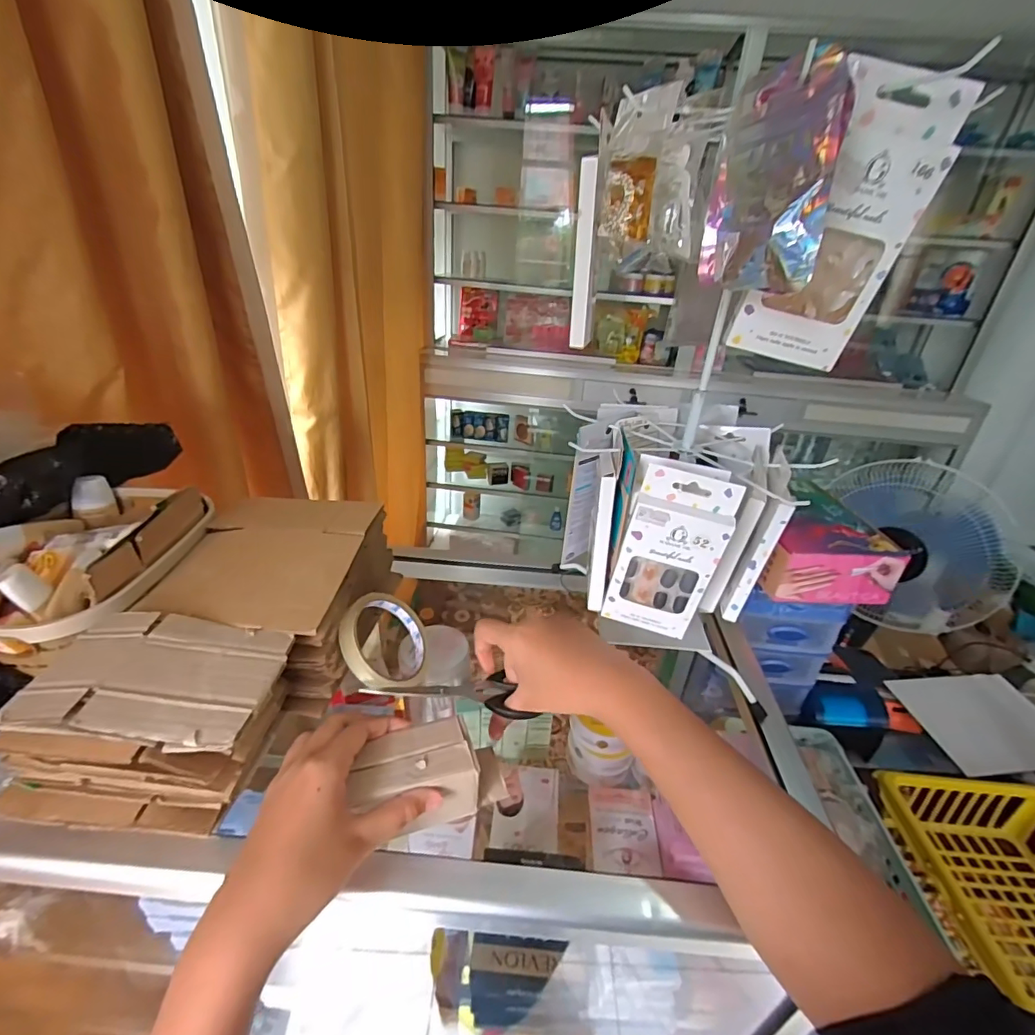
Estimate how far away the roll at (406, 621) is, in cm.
46.4
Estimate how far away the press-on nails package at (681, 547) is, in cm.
38.1
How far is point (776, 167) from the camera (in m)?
0.241
